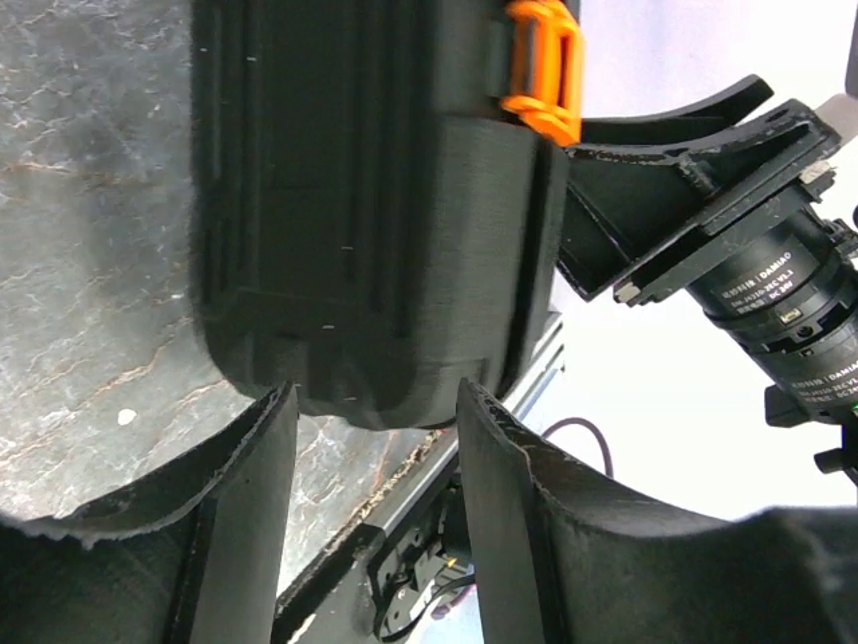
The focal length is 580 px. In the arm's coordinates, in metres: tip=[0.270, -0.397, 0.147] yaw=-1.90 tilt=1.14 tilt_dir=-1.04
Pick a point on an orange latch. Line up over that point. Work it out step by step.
Orange latch: pixel (543, 99)
Where the gripper would land: (95, 349)
Offset right in the image ~ 0.039 m
Offset up in the image ~ 0.078 m
Image right, in the arm's axes = (cos(yaw), sin(yaw)) = (cos(-1.90), sin(-1.90)) = (-0.323, -0.946)
Image up, in the arm's axes = (-sin(yaw), cos(yaw)) = (0.946, -0.323)
Move = offset right * image right + offset up * image up = 0.039 * (-0.323, -0.946) + 0.078 * (0.946, -0.323) = (0.061, -0.062) m
Goal = tip + move = (0.270, -0.397) + (0.061, -0.062) = (0.331, -0.459) m
Length of the move = sqrt(0.061**2 + (-0.062)**2) = 0.087 m
Already lined up (within 0.02 m)? 0.087 >= 0.02, so no
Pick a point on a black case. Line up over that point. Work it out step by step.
Black case: pixel (381, 191)
Where the gripper would land: (95, 349)
Offset right in the image ~ 0.022 m
Offset up in the image ~ 0.055 m
Image right, in the arm's axes = (cos(yaw), sin(yaw)) = (cos(-1.90), sin(-1.90)) = (-0.323, -0.946)
Image up, in the arm's axes = (-sin(yaw), cos(yaw)) = (0.946, -0.323)
Move = offset right * image right + offset up * image up = 0.022 * (-0.323, -0.946) + 0.055 * (0.946, -0.323) = (0.045, -0.039) m
Goal = tip + move = (0.270, -0.397) + (0.045, -0.039) = (0.315, -0.436) m
Length of the move = sqrt(0.045**2 + (-0.039)**2) = 0.060 m
Already lined up (within 0.02 m)? 0.060 >= 0.02, so no
